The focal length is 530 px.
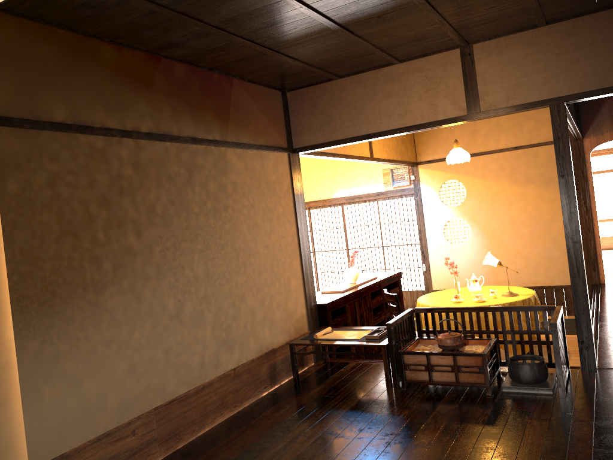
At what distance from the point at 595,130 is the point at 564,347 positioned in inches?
176

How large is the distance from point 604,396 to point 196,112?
3.40 meters

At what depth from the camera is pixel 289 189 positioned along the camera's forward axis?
16.3ft

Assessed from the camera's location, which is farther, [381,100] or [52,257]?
[381,100]

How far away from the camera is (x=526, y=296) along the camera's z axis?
5.76 m

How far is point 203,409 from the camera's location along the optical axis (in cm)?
365

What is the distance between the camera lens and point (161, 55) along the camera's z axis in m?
3.66

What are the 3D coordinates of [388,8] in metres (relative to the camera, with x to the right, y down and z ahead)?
(0.51, -1.28, 3.30)

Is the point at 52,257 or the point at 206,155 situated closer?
the point at 52,257

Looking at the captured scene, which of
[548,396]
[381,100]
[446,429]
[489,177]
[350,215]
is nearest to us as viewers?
[446,429]

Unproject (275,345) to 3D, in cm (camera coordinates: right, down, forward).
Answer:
(-27, 111, 450)

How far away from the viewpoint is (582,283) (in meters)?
3.94

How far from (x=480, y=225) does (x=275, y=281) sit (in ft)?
14.8

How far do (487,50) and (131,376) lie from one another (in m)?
3.50

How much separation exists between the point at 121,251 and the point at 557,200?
6373mm

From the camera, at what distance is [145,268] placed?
11.0 ft

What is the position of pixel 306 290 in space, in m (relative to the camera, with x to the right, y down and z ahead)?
(0.00, 0.72, 5.03)

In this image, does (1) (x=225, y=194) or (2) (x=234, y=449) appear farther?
(1) (x=225, y=194)

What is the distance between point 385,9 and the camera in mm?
3312

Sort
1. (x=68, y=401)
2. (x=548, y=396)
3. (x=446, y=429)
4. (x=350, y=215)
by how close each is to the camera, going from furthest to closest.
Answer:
(x=350, y=215)
(x=548, y=396)
(x=446, y=429)
(x=68, y=401)

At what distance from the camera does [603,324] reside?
517 cm

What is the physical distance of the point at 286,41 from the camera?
367cm

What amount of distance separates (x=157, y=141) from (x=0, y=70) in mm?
1072
